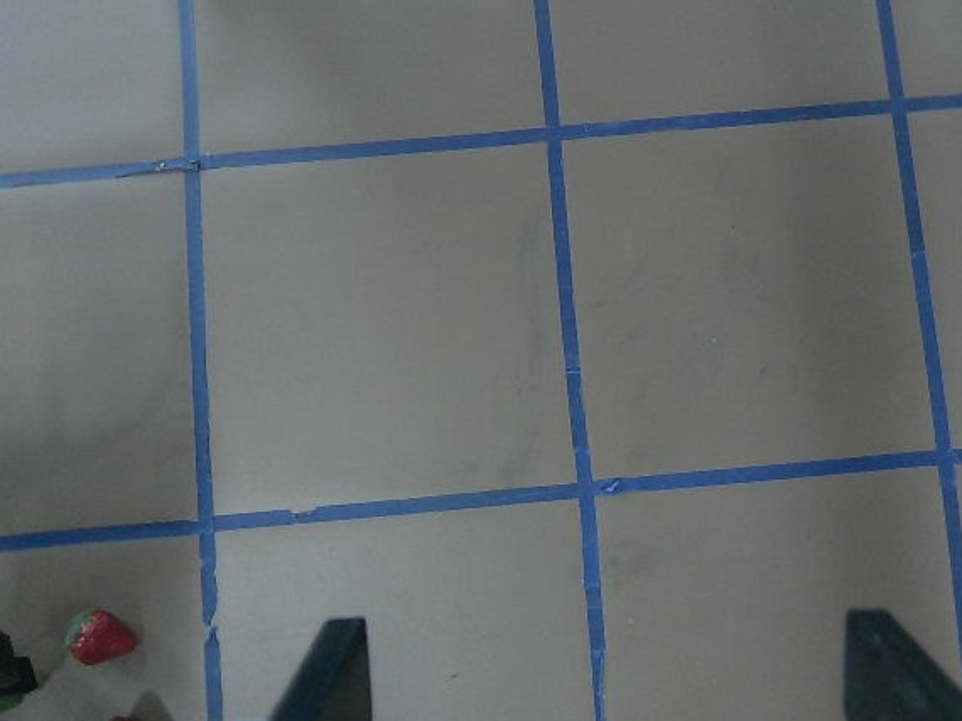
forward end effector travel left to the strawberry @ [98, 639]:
296 mm
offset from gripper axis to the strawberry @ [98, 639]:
284 mm left / 149 mm down
